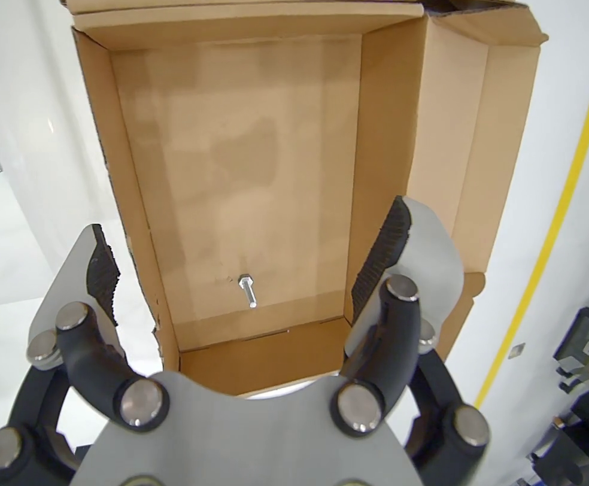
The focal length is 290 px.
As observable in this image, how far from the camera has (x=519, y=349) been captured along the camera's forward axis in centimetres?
219.7

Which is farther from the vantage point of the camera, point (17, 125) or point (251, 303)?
point (251, 303)

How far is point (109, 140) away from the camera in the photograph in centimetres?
16.2

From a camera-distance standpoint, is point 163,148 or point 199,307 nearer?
point 163,148

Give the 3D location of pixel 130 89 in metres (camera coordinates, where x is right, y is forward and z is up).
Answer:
(-0.123, 0.189, 0.114)

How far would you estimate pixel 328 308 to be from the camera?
0.364m

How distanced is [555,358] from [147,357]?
10.274 feet

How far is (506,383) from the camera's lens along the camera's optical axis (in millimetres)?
2406

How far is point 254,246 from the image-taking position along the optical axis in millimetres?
291

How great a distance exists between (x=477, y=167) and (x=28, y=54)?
48.1 cm

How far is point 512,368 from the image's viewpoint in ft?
7.590

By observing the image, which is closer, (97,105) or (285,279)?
(97,105)

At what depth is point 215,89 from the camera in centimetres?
21.2

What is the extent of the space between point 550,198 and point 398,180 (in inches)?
70.22

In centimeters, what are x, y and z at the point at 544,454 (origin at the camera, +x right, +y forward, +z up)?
(276.4, 346.2, -234.1)

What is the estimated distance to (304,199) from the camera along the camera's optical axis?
28.5 cm

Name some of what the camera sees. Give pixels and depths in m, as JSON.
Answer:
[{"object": "small silver hex bolt", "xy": [247, 291], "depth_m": 0.305}]

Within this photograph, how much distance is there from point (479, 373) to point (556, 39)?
2.030 metres
